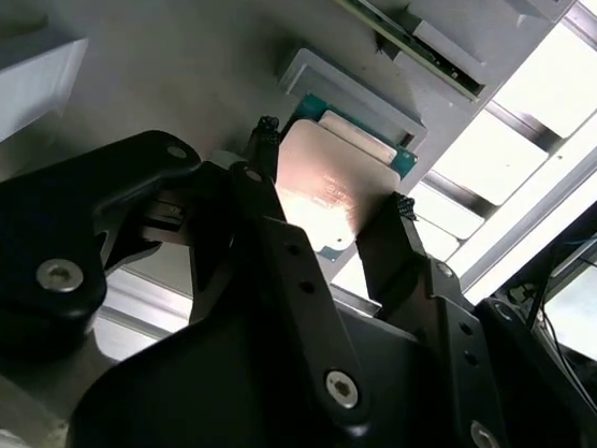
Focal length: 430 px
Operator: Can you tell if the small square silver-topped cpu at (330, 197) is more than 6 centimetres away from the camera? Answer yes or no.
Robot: Yes
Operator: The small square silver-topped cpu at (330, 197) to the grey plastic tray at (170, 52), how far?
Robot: About 8.0 centimetres apart.
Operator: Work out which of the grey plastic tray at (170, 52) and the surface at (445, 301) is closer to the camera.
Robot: That's the surface at (445, 301).
